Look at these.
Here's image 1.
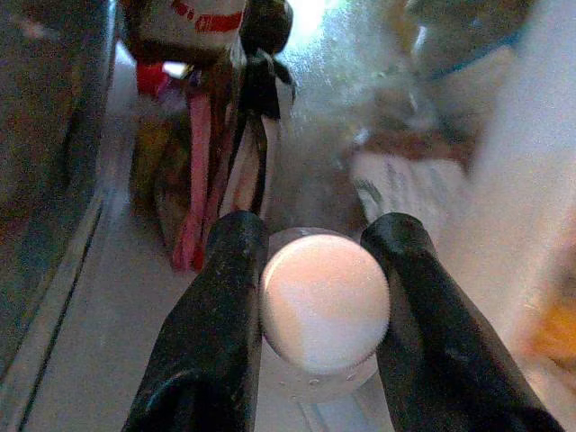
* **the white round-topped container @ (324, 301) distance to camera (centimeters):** 8
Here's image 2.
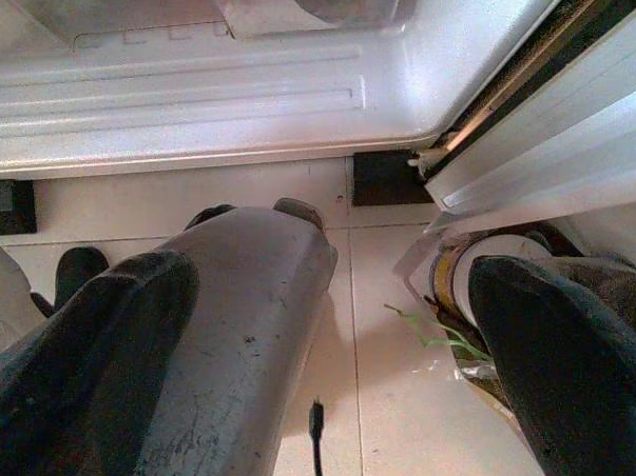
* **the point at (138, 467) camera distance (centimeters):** 8
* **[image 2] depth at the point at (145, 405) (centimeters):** 8
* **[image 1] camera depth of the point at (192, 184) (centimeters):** 29
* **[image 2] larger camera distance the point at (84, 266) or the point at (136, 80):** point at (84, 266)
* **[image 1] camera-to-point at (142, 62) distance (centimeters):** 29
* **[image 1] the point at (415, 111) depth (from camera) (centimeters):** 23
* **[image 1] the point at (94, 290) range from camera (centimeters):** 27
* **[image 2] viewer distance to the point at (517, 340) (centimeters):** 8
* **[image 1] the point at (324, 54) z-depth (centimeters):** 29
